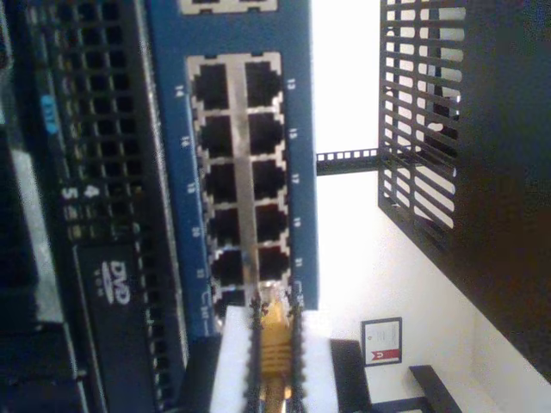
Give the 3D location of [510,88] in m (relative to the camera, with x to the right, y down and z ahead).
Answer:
(0.142, -0.072, 0.329)

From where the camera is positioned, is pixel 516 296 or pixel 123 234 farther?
pixel 516 296

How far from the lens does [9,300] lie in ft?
0.476

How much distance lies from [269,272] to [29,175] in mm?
77

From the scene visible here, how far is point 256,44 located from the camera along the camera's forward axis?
0.147 meters

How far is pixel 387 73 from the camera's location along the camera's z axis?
1.914ft

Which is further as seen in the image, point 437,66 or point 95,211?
point 437,66

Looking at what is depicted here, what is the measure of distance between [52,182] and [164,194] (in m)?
0.029

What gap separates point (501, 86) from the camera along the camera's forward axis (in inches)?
13.33

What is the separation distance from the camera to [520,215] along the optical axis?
0.332m

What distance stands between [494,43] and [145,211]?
0.931 ft

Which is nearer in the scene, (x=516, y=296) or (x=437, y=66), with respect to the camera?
(x=516, y=296)

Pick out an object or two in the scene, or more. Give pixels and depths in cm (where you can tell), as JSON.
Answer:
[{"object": "cable", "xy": [275, 340]}, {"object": "switch", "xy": [297, 129], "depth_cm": 15.7}]

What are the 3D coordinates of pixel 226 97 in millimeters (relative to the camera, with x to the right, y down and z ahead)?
(-16, -31, 152)

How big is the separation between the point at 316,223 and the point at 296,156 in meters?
0.023

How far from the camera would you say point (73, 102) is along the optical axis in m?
0.134

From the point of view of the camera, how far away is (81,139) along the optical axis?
137mm

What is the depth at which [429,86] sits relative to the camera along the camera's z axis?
0.471 metres
